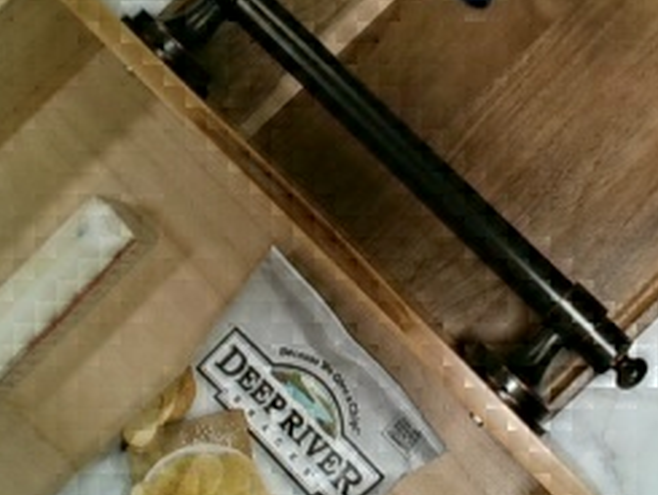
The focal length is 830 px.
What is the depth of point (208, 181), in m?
0.443
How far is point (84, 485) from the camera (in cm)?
40.0
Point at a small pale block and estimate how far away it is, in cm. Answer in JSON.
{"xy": [25, 297], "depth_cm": 40.1}
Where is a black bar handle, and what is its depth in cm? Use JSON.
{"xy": [401, 157], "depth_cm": 37.9}
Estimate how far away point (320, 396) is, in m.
0.395
